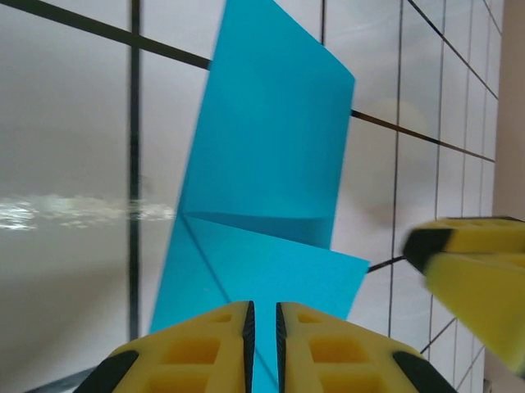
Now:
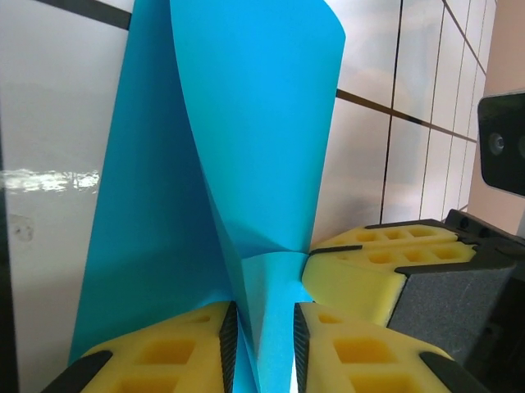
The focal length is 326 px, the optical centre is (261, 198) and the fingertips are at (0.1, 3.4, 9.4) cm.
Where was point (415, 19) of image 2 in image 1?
[415, 55]
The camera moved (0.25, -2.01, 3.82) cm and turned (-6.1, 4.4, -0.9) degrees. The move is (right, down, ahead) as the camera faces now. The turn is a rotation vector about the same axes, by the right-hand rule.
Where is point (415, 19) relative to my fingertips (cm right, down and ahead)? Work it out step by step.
In image 1: (415, 55)
Lens distortion: small
Corrected for the turn = (415, 55) rotated by (6.1, -4.4, 0.9) degrees = (395, 20)
Disparity in x = 395 - 415 = -20 px
Pixels from centre = 395 - 261 = 134 px
Depth = (focal length * move right - pixels from centre * move ahead) / disparity = (326 * 0.25 - 134 * 3.82) / (-20) = (81.5 - 511.88) / (-20) = -430.38 / (-20) = 21.5 cm
Right of the camera ~ 10.3 cm
Down from the camera ~ -12.0 cm
Offset = (right, down, depth) - fingertips = (10.3, -12.0, 21.5) - (0.1, 3.4, 9.4) = (10.2, -15.4, 12.1) cm
Between the fingers? no
